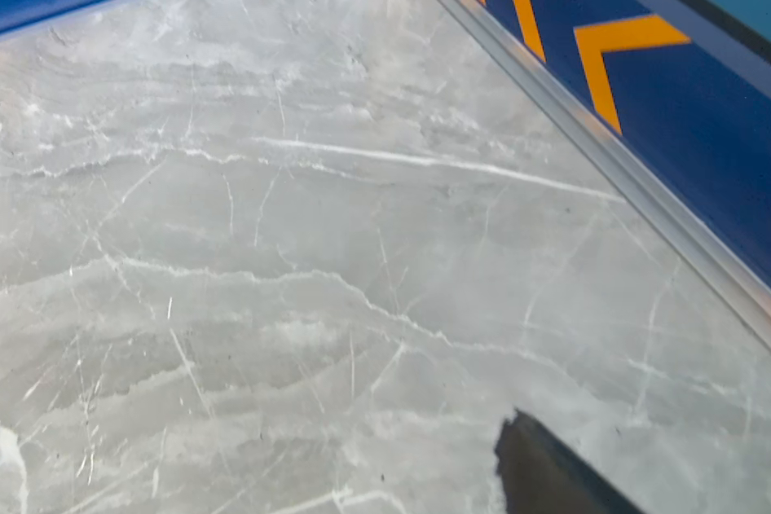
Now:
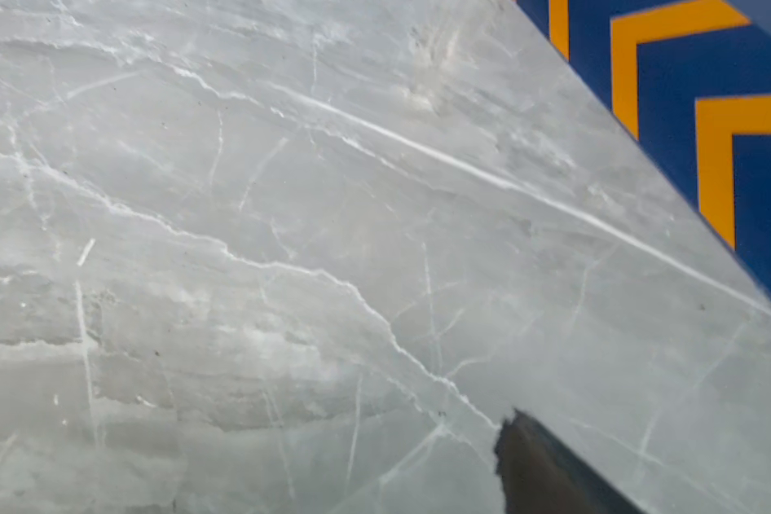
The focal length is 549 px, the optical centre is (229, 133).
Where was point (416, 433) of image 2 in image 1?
[388, 355]
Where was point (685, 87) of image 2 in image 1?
[565, 20]
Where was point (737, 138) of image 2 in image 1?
[604, 54]
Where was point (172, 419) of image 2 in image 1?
[247, 391]
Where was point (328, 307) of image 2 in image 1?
[324, 294]
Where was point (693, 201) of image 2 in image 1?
[586, 106]
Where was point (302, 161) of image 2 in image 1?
[288, 194]
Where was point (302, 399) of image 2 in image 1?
[318, 356]
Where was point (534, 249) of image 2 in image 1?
[452, 206]
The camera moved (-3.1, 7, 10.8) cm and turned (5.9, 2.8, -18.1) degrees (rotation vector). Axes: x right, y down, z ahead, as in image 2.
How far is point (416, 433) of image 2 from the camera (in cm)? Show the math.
In image 1: (388, 355)
Lens distortion: small, but non-square pixels can throw off triangulation
Depth by eye ≈ 17.3 cm
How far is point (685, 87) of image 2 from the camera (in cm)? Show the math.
In image 1: (565, 20)
Lens distortion: small
Corrected for the turn = (565, 20) rotated by (-5.9, -2.8, 18.1) degrees = (537, 181)
Disparity in x = 537 − 685 = -148 px
Pixels from centre = 537 − 229 = 308 px
Depth = (focal length × move right − pixels from centre × move ahead) / disparity = (549 × (-3.1) − 308 × 10.8) / (-148) = (-1701.9 − 3326.4) / (-148) = -5028.3 / (-148) = 34.0 cm
